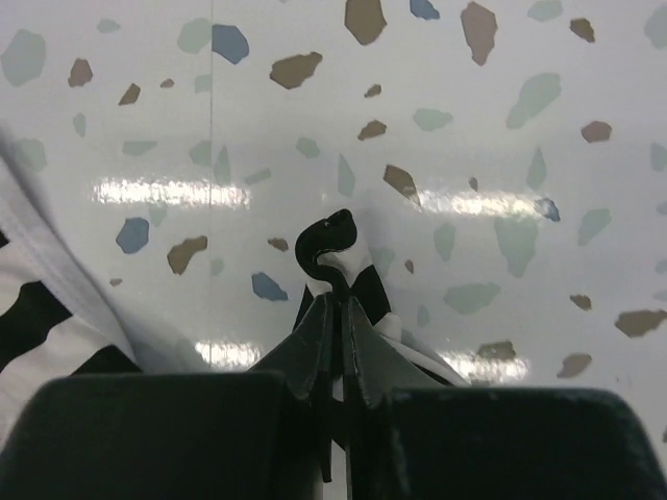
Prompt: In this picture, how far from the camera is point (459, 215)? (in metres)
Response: 0.15 metres

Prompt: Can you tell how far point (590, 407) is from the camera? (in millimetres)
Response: 32 millimetres

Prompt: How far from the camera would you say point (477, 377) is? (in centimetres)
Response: 16 centimetres

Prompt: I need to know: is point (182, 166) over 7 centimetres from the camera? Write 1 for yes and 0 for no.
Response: 1

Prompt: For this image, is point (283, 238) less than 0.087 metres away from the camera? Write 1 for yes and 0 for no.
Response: 0

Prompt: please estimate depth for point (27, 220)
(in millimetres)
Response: 157 millimetres

